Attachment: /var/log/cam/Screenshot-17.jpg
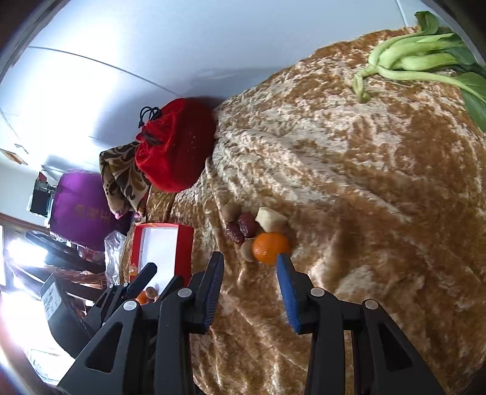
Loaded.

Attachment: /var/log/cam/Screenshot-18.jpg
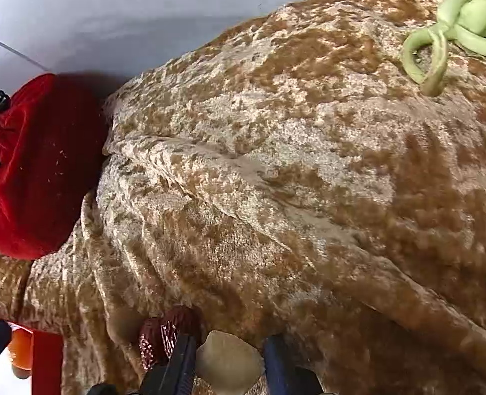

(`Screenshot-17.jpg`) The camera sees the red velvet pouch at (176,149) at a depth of twenty-five centimetres.
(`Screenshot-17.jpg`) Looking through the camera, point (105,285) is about sixty centimetres away.
